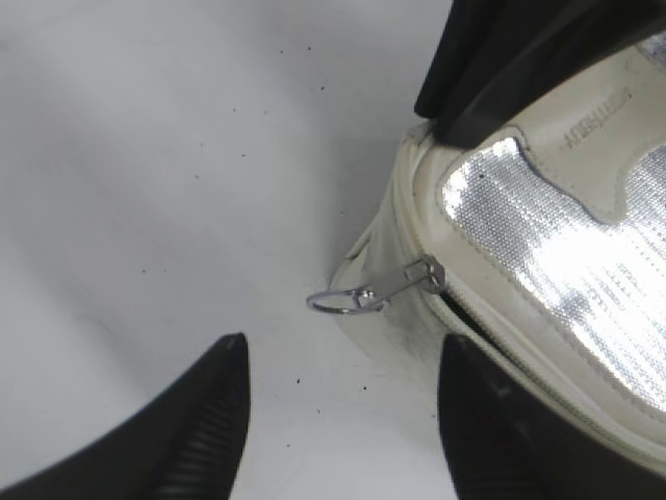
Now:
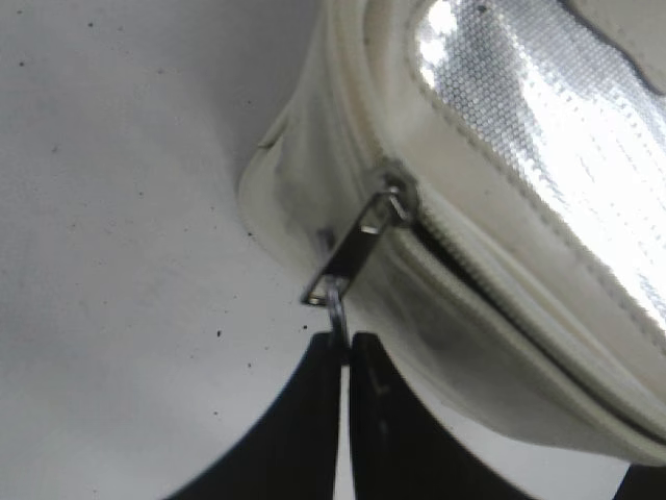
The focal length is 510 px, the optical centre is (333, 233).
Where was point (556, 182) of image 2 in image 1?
[532, 275]
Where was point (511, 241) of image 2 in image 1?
[503, 306]
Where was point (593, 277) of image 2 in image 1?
[559, 333]
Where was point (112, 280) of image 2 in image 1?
hidden
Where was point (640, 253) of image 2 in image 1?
[593, 322]
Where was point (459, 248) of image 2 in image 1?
[468, 307]
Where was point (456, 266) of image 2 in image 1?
[467, 318]
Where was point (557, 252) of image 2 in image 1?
[533, 316]
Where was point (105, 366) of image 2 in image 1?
hidden
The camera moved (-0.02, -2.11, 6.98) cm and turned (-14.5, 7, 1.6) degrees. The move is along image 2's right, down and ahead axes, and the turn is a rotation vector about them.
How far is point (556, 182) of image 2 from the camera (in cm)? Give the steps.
Same point in image 1: (532, 275)
Lens distortion: small
With the camera's turn undone = (532, 275) rotated by (14.5, -7, -1.6) degrees = (464, 141)
Disparity in x = 464 - 556 = -92 px
Pixels from centre = 464 - 333 = 131 px
Depth = (focal length · move right - pixels from centre · move ahead) / disparity = (510 · (-0.02) - 131 · 6.98) / (-92) = (-10.2 - 914.38) / (-92) = -924.58 / (-92) = 10.0 cm
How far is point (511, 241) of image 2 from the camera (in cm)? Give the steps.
Same point in image 1: (503, 306)
Lens distortion: small
With the camera's turn undone = (503, 306) rotated by (14.5, -7, -1.6) degrees = (436, 172)
Disparity in x = 436 - 511 = -75 px
Pixels from centre = 436 - 333 = 103 px
Depth = (focal length · move right - pixels from centre · move ahead) / disparity = (510 · (-0.02) - 103 · 6.98) / (-75) = (-10.2 - 718.94) / (-75) = -729.14 / (-75) = 9.7 cm
